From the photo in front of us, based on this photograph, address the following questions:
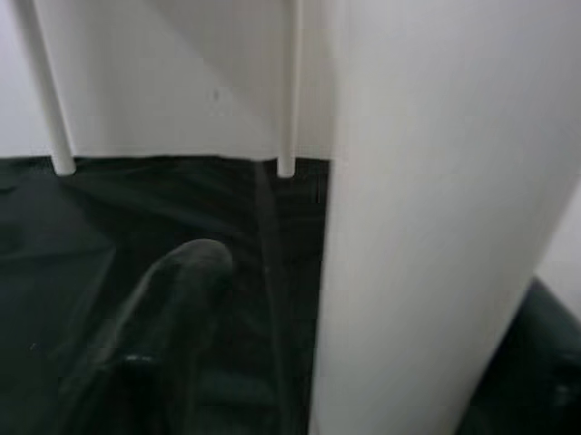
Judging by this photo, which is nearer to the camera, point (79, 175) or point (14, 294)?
point (14, 294)

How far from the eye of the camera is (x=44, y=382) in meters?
0.214

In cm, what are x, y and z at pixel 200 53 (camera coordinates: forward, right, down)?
(53.8, -13.6, -23.2)

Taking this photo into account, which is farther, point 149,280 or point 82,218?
point 82,218

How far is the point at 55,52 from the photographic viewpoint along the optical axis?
1.700 feet

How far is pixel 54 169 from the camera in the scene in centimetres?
51.7

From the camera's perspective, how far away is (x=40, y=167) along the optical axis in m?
0.522

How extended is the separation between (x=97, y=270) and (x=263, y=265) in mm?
143

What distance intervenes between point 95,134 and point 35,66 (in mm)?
115

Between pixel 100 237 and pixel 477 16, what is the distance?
380 mm

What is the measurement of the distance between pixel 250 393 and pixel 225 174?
1.216 ft

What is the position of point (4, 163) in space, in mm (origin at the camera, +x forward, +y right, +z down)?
(527, -416, -69)

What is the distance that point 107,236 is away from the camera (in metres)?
0.366

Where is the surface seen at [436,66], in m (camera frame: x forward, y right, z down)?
(0.063, 0.024, -0.025)

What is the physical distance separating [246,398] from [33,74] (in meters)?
0.557

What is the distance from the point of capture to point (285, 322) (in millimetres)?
260

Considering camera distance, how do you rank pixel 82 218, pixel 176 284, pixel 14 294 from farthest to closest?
pixel 82 218 > pixel 14 294 > pixel 176 284

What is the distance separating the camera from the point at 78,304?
0.275 meters

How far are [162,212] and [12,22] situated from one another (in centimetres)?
35.2

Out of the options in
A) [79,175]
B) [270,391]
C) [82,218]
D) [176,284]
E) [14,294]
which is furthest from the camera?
[79,175]

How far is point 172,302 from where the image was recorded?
6.4 centimetres

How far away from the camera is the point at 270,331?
252 millimetres

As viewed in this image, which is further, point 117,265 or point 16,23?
point 16,23
